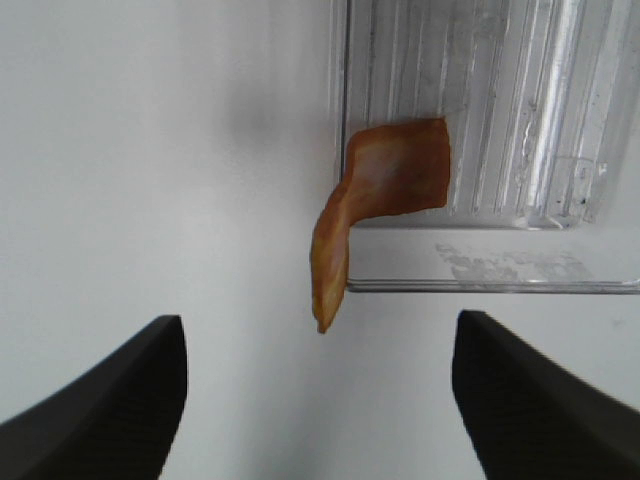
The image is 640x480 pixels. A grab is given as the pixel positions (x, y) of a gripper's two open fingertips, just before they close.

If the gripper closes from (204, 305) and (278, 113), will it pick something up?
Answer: No

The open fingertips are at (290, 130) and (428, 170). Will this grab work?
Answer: No

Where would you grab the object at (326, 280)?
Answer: [[276, 235], [374, 243]]

